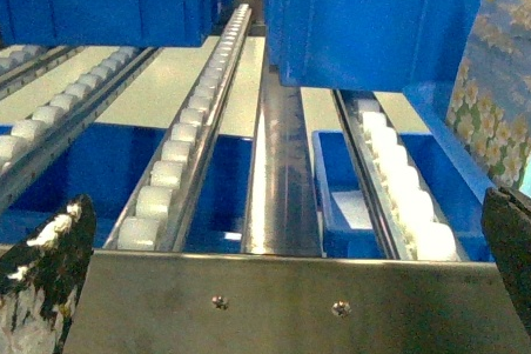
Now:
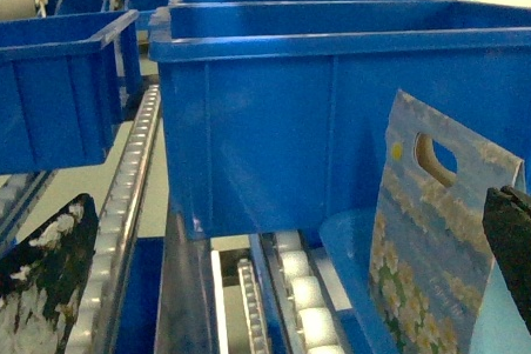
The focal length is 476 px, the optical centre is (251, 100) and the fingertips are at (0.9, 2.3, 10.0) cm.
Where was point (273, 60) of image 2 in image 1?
out of view
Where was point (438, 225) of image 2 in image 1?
[525, 38]
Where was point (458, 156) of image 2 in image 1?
out of view
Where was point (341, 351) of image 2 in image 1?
[413, 170]
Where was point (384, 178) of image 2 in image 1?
[475, 26]
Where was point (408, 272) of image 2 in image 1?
[487, 97]
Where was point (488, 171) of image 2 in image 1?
out of view
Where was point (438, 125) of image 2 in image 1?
out of view
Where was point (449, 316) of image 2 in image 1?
[522, 112]
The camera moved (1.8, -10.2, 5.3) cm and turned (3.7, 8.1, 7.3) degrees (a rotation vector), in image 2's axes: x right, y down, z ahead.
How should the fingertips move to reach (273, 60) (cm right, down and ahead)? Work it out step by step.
Match in image 1: out of view, so can't triangulate
Estimated depth ~ 35.9 cm
Right of the camera = (x - centre x) * depth / focal length = (273 - 251) * 35.9 / 476 = 1.7 cm
Down from the camera = (y - centre y) * depth / focal length = (60 - 100) * 35.9 / 476 = -3.0 cm
From the fingertips = (right, down, depth) - fingertips = (1.7, -3.0, 35.9) - (0.9, 2.3, 10.0) = (0.8, -5.3, 25.9) cm
Between the fingers? no
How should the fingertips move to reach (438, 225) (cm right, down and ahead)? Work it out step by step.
Match in image 1: (525, 38)
Lens distortion: small
Without the rotation = (525, 38) rotated by (-3.7, -8.1, -7.3) degrees = (433, 44)
Parallax in y = 44 - 225 = -181 px
Pixels from centre = 44 - 100 = -56 px
Depth = (focal length * move down - pixels from centre * move ahead) / parallax = (476 * (-10.2) - (-56) * 5.3) / (-181) = (-4855.2 - (-296.8)) / (-181) = -4558.4 / (-181) = 25.2 cm
Right of the camera = (x - centre x) * depth / focal length = (438 - 251) * 25.2 / 476 = 9.9 cm
Down from the camera = (y - centre y) * depth / focal length = (225 - 100) * 25.2 / 476 = 6.6 cm
From the fingertips = (right, down, depth) - fingertips = (9.9, 6.6, 25.2) - (0.9, 2.3, 10.0) = (9.0, 4.3, 15.2) cm
Between the fingers? no
